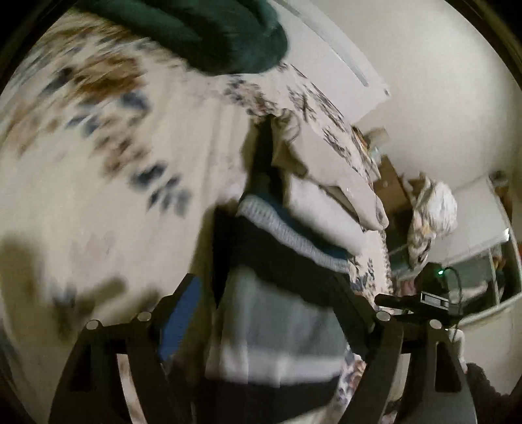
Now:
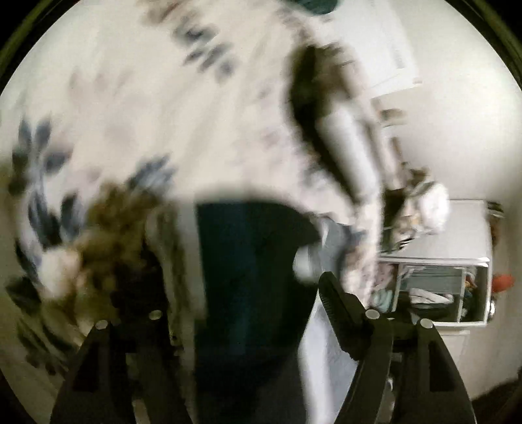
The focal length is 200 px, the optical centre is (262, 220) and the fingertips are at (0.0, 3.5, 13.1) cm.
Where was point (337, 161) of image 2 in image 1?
[316, 229]
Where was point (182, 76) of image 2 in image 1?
[150, 223]
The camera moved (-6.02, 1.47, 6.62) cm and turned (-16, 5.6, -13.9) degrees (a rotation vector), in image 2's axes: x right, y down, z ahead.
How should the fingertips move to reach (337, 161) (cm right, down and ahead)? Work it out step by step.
In image 1: (316, 229)
Lens distortion: too large to triangulate
Depth ~ 31.2 cm
Right of the camera ~ 12.7 cm
Down from the camera ~ -10.0 cm
From the fingertips = (right, down, depth) - fingertips = (12.7, -10.0, 31.2) - (0.0, 3.5, 13.1) = (12.7, -13.5, 18.1) cm
Between the fingers? no
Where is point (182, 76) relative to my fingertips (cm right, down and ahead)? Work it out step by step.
In image 1: (150, 223)
Lens distortion: too large to triangulate
Depth ~ 13.7 cm
Right of the camera ~ -7.3 cm
Down from the camera ~ -13.2 cm
From the fingertips = (right, down, depth) - fingertips = (-7.3, -13.2, 13.7) - (0.0, 3.5, 13.1) = (-7.3, -16.7, 0.6) cm
Between the fingers? no
